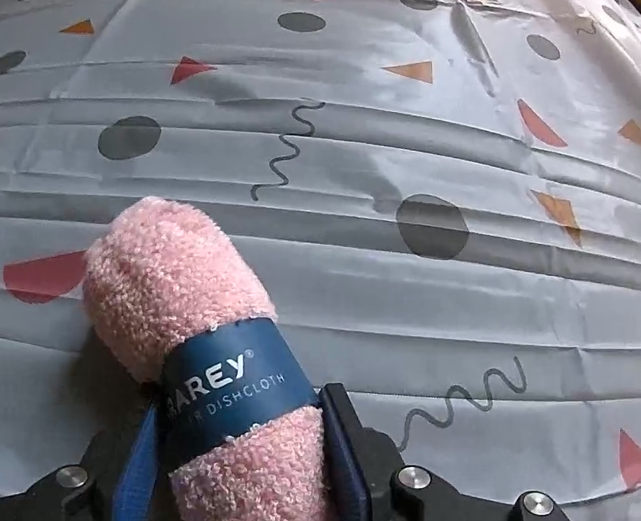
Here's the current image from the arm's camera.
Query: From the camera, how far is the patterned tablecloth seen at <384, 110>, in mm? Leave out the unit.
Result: 205
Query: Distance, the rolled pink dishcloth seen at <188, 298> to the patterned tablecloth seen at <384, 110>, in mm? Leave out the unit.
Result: 146
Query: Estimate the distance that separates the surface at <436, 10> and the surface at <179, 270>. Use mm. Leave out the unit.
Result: 276
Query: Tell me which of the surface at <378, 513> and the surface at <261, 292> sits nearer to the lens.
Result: surface at <378, 513>
